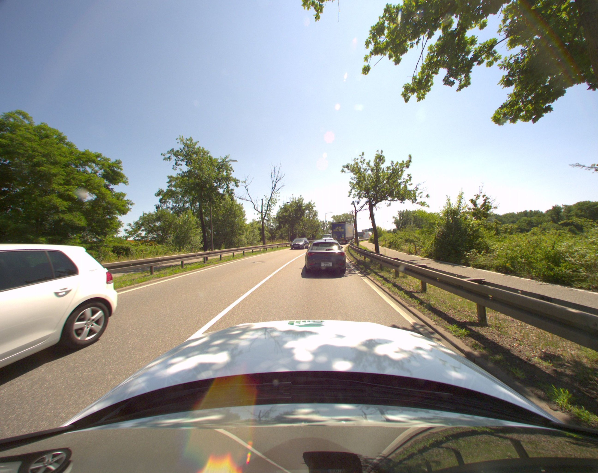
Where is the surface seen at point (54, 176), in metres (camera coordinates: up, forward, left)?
(3.82, 14.89, 16.54)

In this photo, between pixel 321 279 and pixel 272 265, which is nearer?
pixel 321 279

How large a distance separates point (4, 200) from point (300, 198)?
29709mm

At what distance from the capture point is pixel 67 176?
1656 cm

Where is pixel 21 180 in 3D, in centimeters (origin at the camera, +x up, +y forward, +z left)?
(389, 1619, 2039)

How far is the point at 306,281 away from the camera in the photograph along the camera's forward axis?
308 inches

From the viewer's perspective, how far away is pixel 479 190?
15297 mm

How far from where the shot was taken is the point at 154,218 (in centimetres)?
2702

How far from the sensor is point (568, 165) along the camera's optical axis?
985 centimetres

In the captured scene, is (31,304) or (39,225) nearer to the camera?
(31,304)

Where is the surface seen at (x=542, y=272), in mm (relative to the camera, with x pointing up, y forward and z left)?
(-1025, 6169, -6612)

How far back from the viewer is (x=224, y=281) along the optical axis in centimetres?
802

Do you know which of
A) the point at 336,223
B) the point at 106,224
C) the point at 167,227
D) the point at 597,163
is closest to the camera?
the point at 597,163

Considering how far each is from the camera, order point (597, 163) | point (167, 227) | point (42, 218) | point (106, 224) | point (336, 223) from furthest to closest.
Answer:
point (336, 223) → point (167, 227) → point (106, 224) → point (42, 218) → point (597, 163)

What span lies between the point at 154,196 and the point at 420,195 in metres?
39.7

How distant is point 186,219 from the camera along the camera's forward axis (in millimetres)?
22666

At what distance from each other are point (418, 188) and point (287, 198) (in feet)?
88.7

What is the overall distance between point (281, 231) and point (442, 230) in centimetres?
4274

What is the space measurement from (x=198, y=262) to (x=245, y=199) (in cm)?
1155

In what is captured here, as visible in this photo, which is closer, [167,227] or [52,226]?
[52,226]

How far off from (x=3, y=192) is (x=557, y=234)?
4083cm

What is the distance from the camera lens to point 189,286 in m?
7.07

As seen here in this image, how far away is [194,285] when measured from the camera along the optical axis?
7.35 metres
